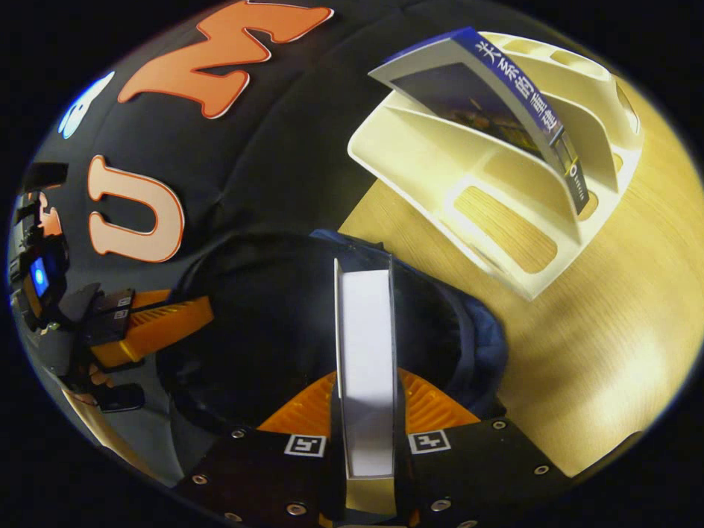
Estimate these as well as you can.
Can you tell me whether point x=462, y=258 or point x=347, y=362 is closer to the camera?
point x=347, y=362
in the picture how much farther away point x=212, y=206 is than point x=543, y=236
In centimetres, please. Digits only.
15.9
What distance separates point x=559, y=280 from the camera in centimetres? Digits only.
18.4
Next, the distance between point x=559, y=280 and point x=347, y=362. In centimetres, please. Digits only.
23.9
Tell me if point x=517, y=250 is farther away than point x=523, y=420.
Yes
